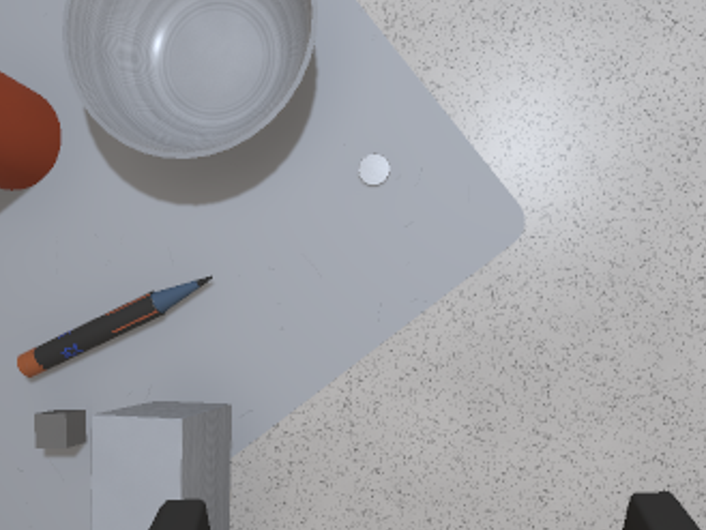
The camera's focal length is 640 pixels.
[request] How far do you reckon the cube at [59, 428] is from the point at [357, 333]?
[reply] about 18.8 centimetres
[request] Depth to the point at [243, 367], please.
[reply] about 38.0 centimetres
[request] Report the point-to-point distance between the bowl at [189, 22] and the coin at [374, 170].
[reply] about 14.5 centimetres
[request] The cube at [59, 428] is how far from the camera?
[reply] about 37.2 centimetres
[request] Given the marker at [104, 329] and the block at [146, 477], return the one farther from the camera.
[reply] the marker
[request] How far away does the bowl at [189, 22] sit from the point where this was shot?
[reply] about 40.6 centimetres
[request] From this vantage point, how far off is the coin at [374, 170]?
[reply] about 38.0 centimetres
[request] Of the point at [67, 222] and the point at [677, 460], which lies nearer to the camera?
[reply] the point at [677, 460]
